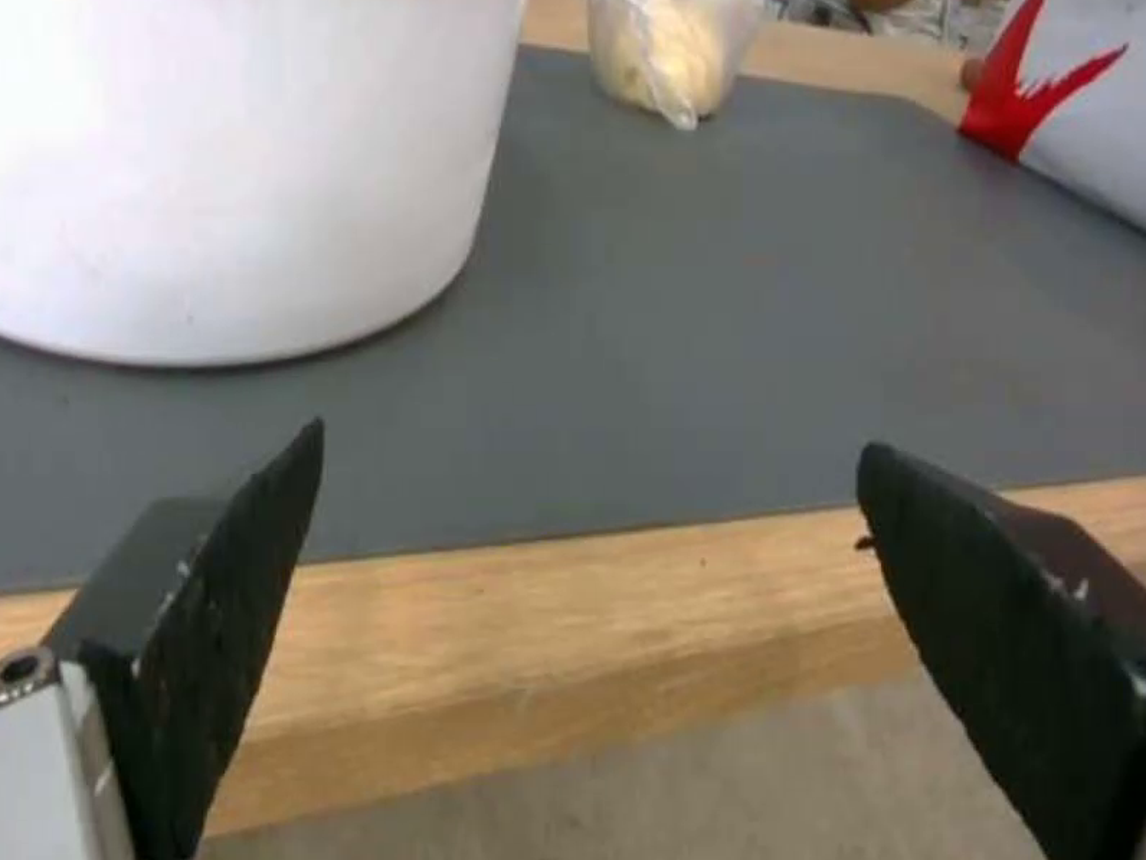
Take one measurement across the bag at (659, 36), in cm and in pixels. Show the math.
Physical size ≈ 10.2 cm
Opposite edges: (589, 36), (753, 36)
Apparent size = 753 - 589 = 164 px
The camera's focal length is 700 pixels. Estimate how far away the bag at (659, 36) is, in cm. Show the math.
Distance = focal length × physical size / apparent size = 700 × 10.2 / 164 = 43.5 cm
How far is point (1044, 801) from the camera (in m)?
0.087
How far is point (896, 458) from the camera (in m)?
0.117
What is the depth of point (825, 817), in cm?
101.2
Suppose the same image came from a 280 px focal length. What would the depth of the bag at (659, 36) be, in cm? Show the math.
Distance = focal length × physical size / apparent size = 280 × 10.2 / 164 = 17.4 cm
